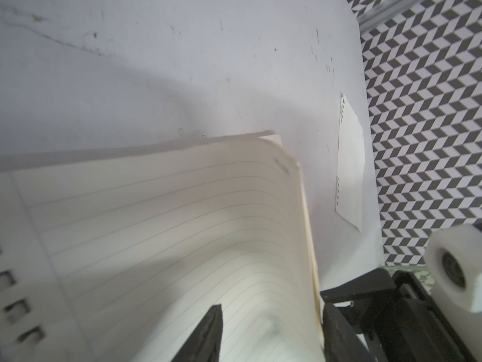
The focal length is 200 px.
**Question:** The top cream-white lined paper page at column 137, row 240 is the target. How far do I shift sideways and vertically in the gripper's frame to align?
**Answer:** 0.055 metres left, 0.027 metres up

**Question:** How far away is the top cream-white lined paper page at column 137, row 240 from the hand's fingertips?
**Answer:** 0.062 metres

